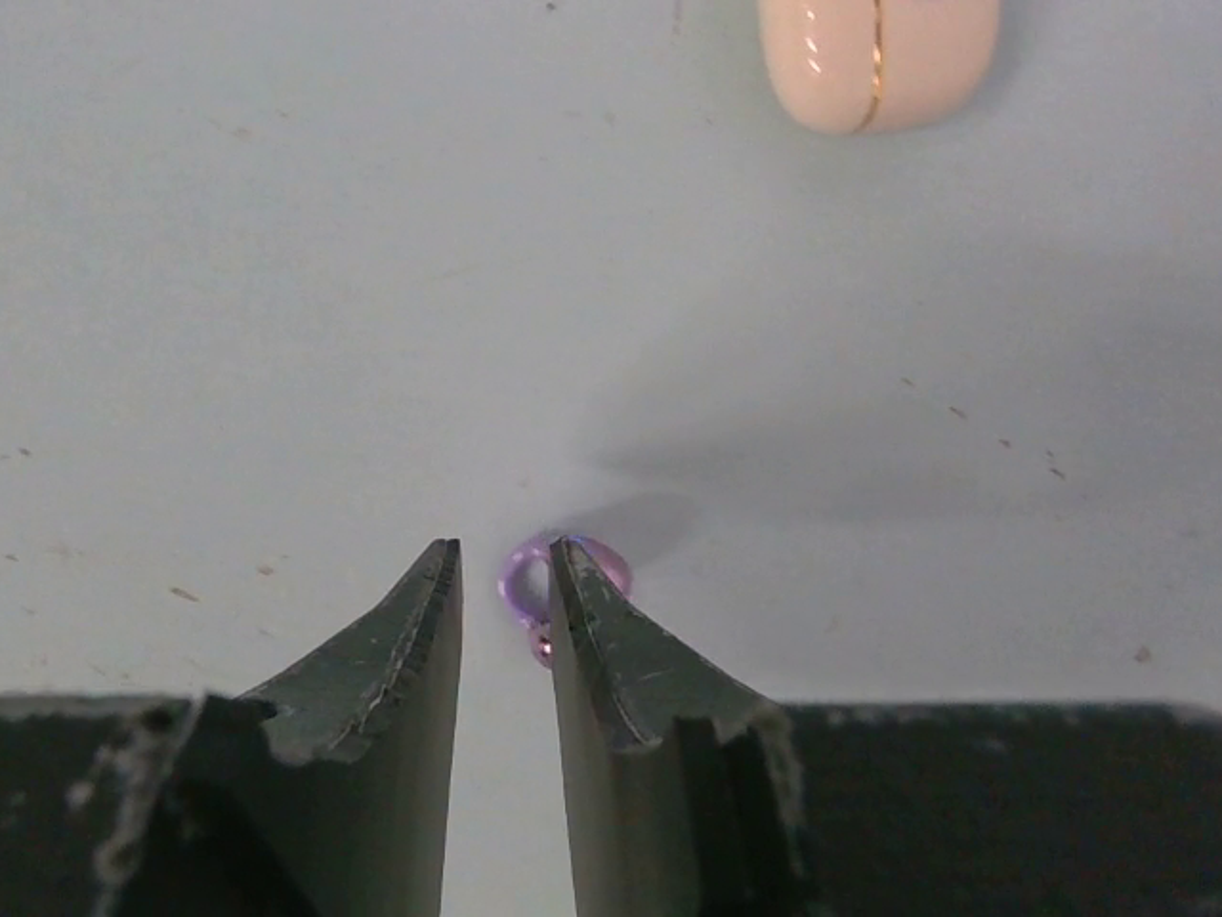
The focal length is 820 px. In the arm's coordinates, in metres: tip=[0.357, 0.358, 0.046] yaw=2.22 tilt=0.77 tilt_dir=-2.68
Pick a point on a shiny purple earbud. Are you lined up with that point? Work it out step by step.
Shiny purple earbud: at (526, 602)
Where the gripper would land if it went straight down: (480, 523)
Offset right in the image ≈ 0.009 m
Offset up in the image ≈ -0.018 m
Image right, in the arm's axes = (cos(yaw), sin(yaw)) = (cos(2.22), sin(2.22)) = (-0.605, 0.797)
Image up, in the arm's axes = (-sin(yaw), cos(yaw)) = (-0.797, -0.605)
Move = offset right × image right + offset up × image up = 0.009 × (-0.605, 0.797) + (-0.018) × (-0.797, -0.605) = (0.009, 0.018) m
Goal = tip + move = (0.357, 0.358) + (0.009, 0.018) = (0.366, 0.376) m
Distance to move = √(0.009² + 0.018²) = 0.02012 m
Lined up (within 0.02 m)? 0.02012 ≥ 0.02, so no
